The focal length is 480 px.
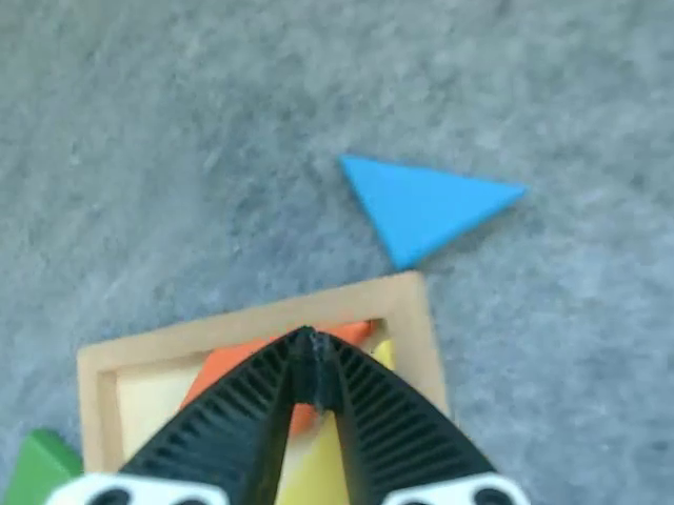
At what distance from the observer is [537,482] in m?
0.116

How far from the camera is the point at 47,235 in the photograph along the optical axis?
0.693 feet

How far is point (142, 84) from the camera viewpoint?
0.191 metres

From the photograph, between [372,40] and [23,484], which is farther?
[23,484]

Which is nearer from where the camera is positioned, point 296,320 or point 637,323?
point 637,323

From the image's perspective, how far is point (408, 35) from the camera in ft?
0.459

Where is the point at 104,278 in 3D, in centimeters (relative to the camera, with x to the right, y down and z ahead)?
(-9.1, 1.2, 19.2)

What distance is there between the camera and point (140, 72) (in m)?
0.192

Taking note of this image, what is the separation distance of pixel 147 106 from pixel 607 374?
0.584 feet

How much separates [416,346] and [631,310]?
0.168 feet

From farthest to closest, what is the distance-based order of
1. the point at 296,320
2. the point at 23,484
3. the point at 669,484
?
the point at 23,484
the point at 296,320
the point at 669,484

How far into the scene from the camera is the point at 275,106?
16.0 centimetres

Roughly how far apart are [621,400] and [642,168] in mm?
54

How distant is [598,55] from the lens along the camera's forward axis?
0.383 ft

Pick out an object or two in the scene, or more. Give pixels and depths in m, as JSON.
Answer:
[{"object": "light blue triangle", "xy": [427, 203], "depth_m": 0.130}]

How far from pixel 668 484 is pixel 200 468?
0.101 m

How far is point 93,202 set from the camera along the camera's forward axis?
0.652 ft

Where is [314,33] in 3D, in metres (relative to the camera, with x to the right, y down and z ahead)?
(-0.006, -0.069, 0.155)
